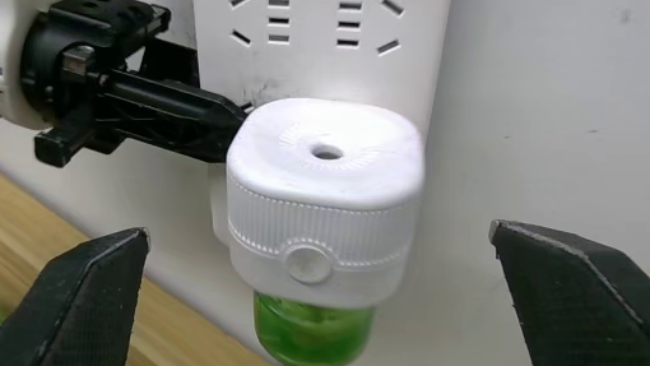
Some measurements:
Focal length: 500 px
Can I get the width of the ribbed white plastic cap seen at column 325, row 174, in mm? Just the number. 50
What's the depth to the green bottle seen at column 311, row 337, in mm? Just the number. 157
